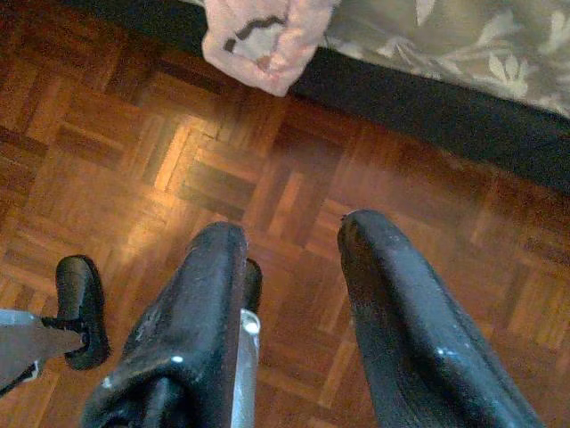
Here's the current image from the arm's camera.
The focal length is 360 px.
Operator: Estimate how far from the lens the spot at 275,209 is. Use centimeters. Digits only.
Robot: 68.2
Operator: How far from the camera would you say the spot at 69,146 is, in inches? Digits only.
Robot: 26.4
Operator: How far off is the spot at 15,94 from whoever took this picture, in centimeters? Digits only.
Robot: 67.2
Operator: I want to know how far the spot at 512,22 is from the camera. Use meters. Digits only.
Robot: 0.339
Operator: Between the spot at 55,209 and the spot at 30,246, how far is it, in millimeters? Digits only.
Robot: 82
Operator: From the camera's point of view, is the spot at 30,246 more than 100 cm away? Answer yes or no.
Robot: no
